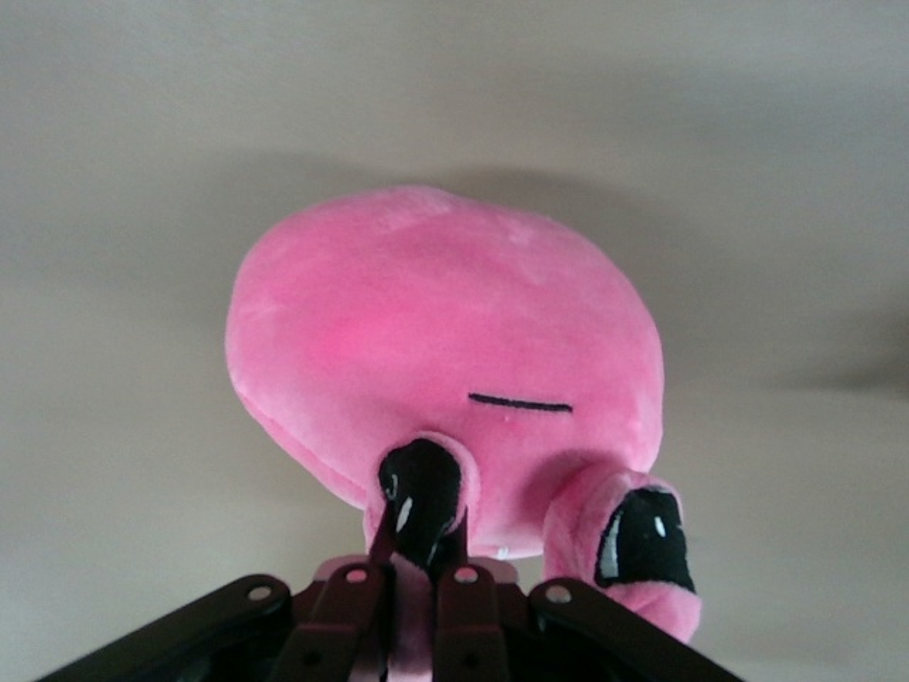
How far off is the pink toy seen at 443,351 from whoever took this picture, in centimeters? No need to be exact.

about 18 cm

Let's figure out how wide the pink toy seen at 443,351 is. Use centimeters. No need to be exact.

about 16 cm

